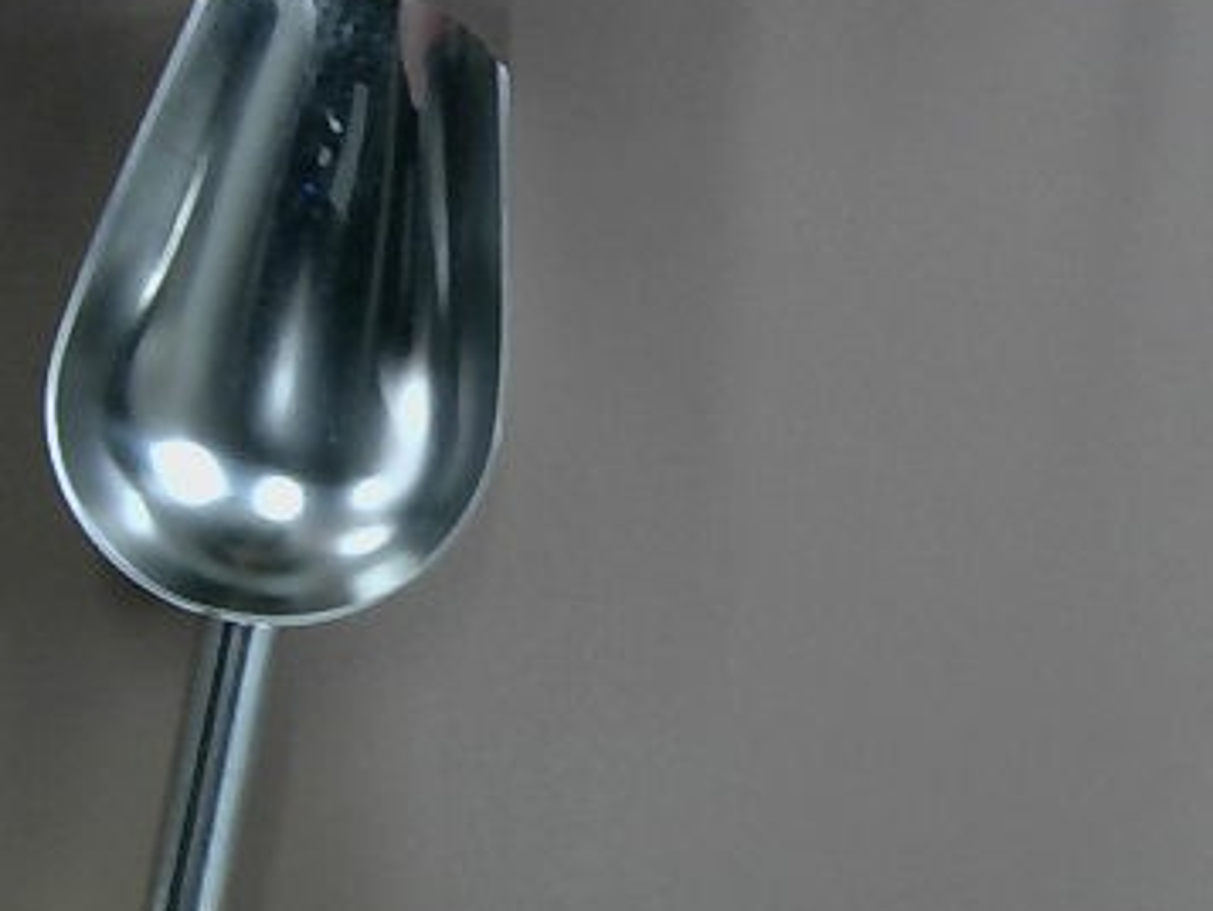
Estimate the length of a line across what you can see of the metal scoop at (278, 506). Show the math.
Real span ≈ 8.9 cm
Edges: (48, 414), (427, 566)
Span in pixels = √((427 - 48)² + (566 - 414)²) = 408 px
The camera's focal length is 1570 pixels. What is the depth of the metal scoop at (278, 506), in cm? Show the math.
Distance = focal length · real span / span in pixels = 1570 · 8.9 / 408 = 34.2 cm
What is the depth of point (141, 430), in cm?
34.3
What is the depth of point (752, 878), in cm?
42.3
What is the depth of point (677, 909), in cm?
42.3
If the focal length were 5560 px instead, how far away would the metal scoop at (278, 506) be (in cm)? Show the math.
Distance = focal length · real span / span in pixels = 5560 · 8.9 / 408 = 121.3 cm
